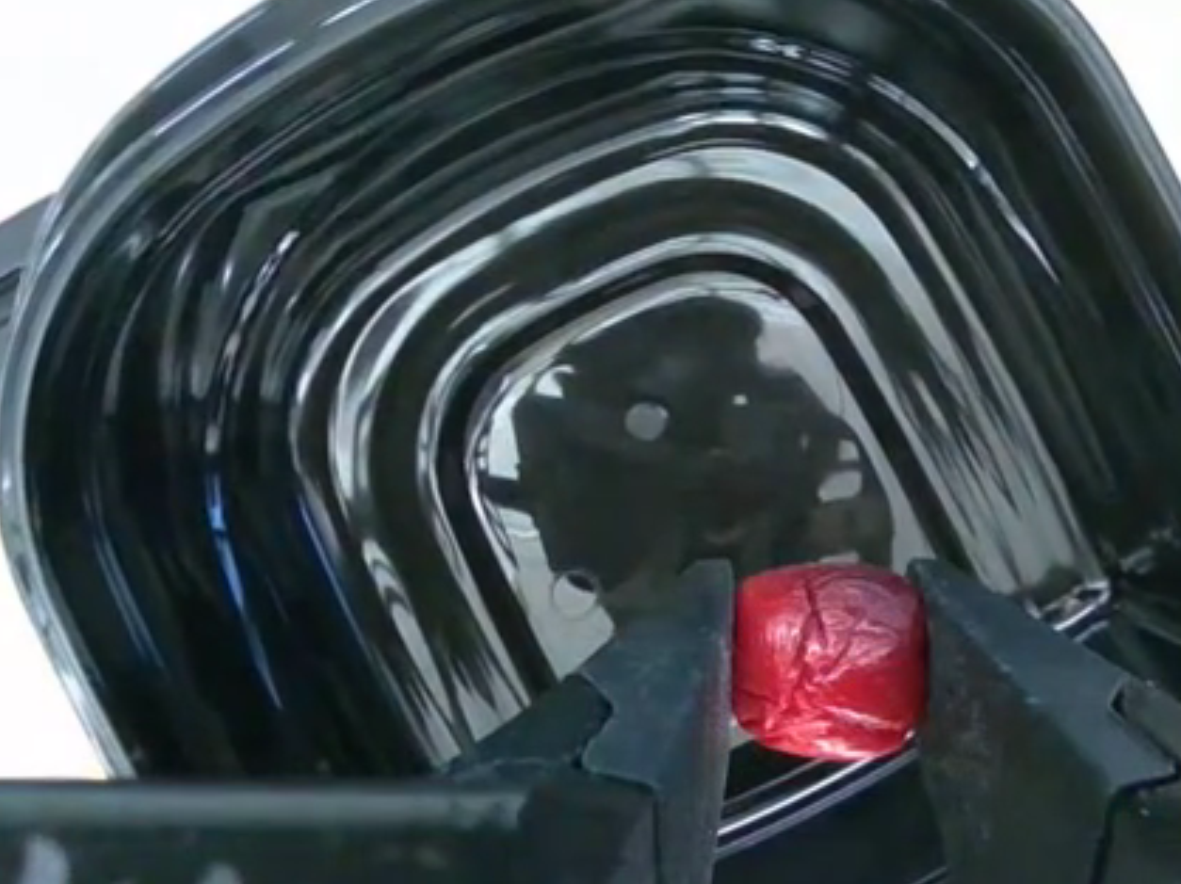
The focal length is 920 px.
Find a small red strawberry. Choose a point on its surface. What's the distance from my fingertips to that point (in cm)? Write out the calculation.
Where the fingertips would meet: at (813, 599), depth ~ 11.0 cm
Small red strawberry: at (826, 659), depth ~ 9.1 cm
Ahead = object depth - fingertip depth = 9.1 - 11.0 = -1.9 cm
Right of the fingertips ~ 0.0 cm
Down from the fingertips ~ 0.3 cm
Straight-line distance = sqrt(ahead**2 + right**2 + down**2) = sqrt((-1.9)**2 + 0.0**2 + 0.3**2) = 1.9 cm
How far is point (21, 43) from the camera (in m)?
0.144
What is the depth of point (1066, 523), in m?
0.159
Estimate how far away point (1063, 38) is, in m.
0.114
